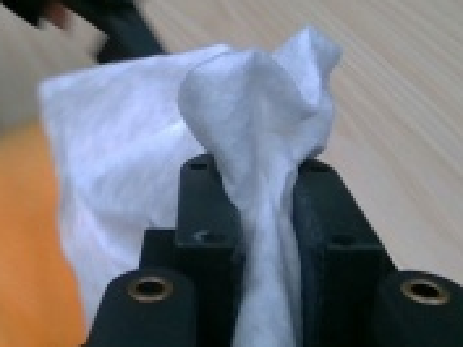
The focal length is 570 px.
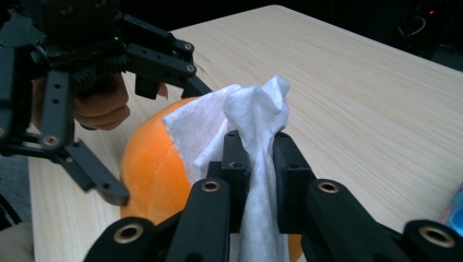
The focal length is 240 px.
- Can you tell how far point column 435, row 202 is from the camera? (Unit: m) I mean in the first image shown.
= 0.267
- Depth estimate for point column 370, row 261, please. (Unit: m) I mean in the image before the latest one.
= 0.074
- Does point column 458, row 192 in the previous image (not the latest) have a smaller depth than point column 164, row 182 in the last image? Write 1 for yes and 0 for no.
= 0
